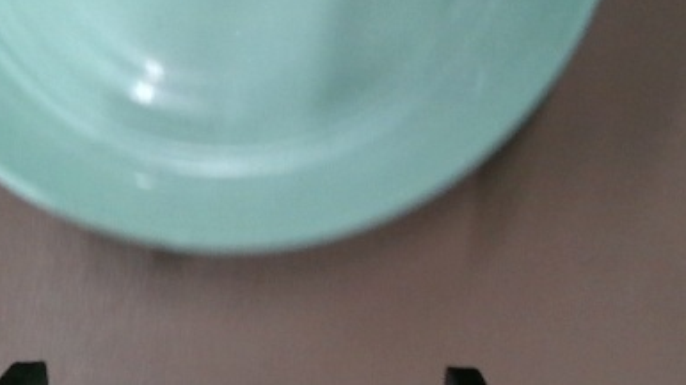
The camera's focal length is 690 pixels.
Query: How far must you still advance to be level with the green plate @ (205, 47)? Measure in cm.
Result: 3.6 cm
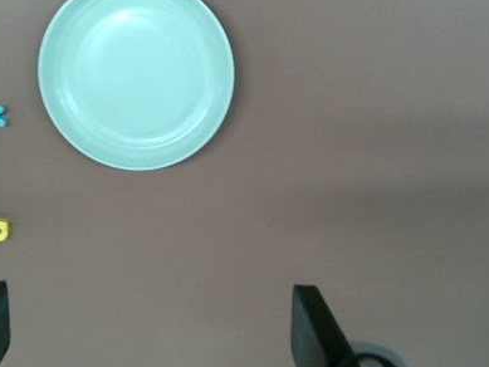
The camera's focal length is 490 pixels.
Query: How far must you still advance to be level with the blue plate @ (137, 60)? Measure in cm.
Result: 35.3 cm
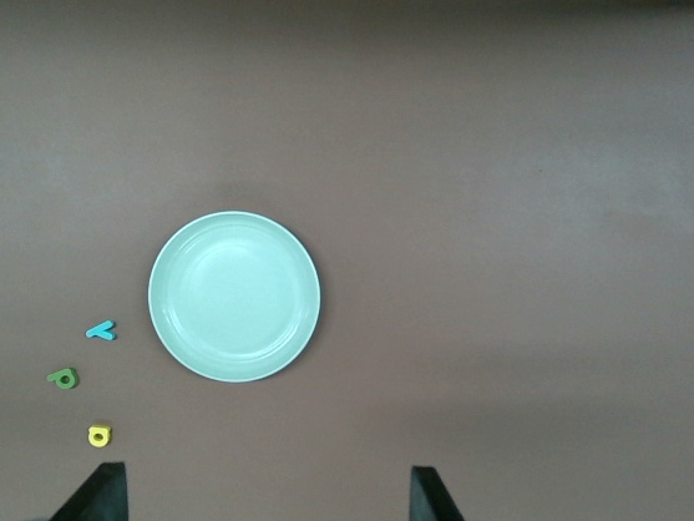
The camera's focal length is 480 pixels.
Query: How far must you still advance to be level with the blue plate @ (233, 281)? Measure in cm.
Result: 41.5 cm
